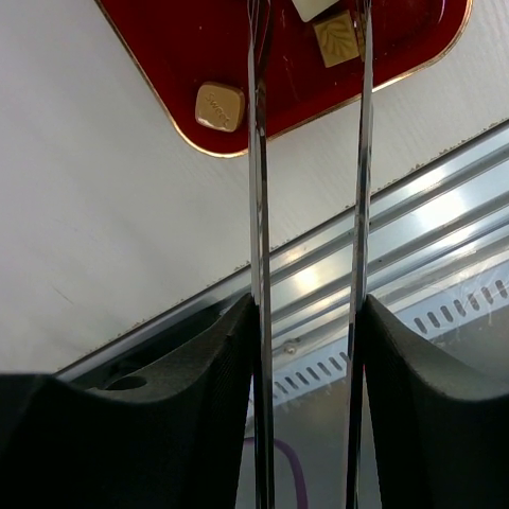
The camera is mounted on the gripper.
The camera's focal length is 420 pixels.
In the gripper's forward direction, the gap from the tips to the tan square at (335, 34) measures 13.9cm.
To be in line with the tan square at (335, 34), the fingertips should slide 1.4cm to the right.
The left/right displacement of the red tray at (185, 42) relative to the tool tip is 6.8cm to the left.
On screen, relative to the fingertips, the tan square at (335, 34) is higher.
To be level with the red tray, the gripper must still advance 15.3cm.
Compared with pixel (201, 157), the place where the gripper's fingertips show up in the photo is lower.
